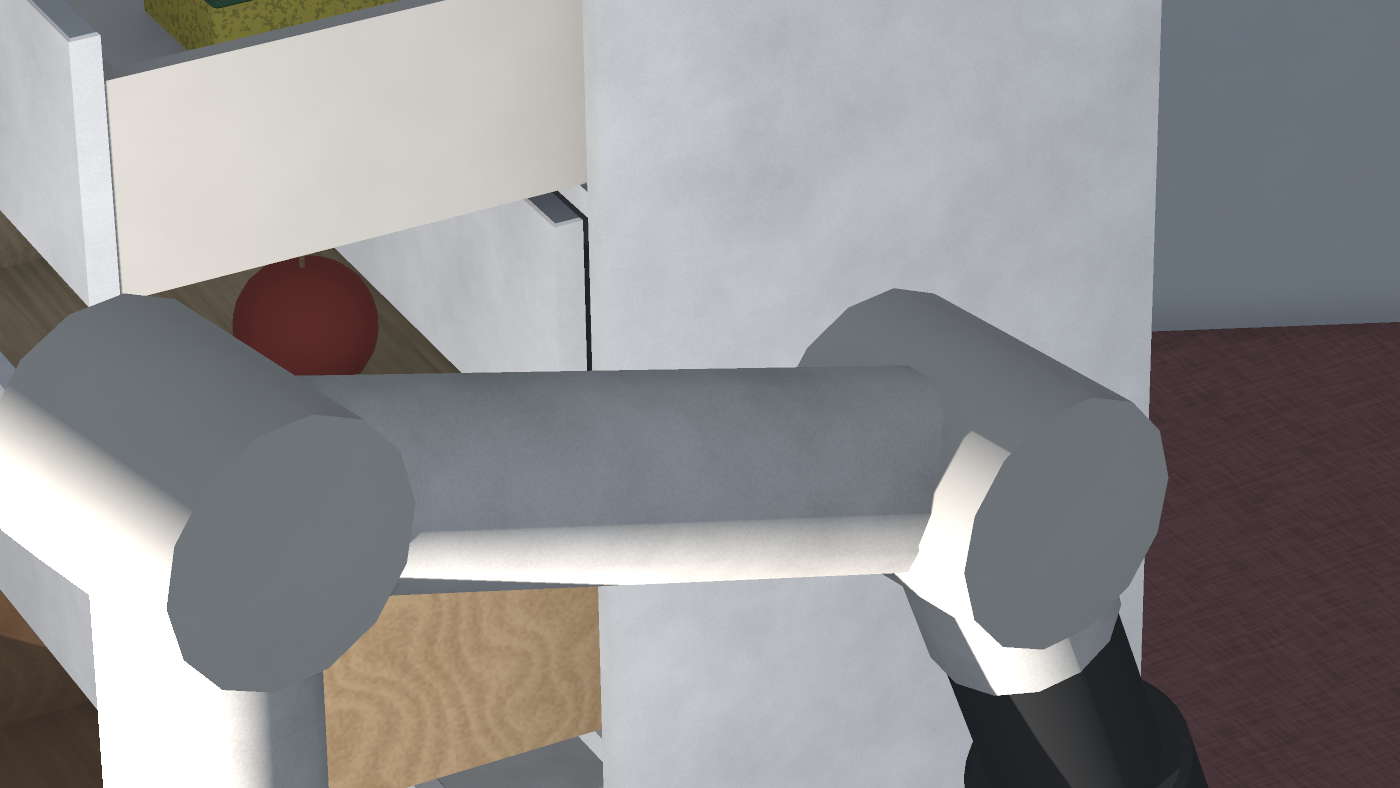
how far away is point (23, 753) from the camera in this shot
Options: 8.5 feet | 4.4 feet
8.5 feet

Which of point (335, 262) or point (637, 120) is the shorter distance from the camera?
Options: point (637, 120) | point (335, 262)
point (637, 120)

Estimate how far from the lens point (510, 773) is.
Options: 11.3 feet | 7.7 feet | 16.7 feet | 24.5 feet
7.7 feet

